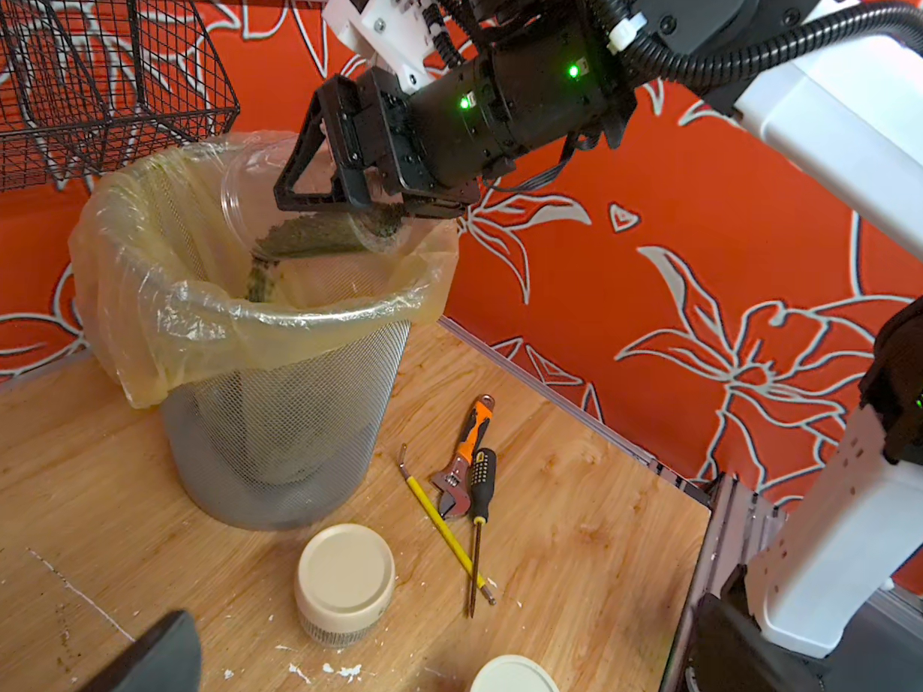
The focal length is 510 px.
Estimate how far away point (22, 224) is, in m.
0.520
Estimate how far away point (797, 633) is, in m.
0.423
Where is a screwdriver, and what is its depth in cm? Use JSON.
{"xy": [482, 466], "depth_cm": 61.8}
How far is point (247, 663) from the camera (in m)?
0.427
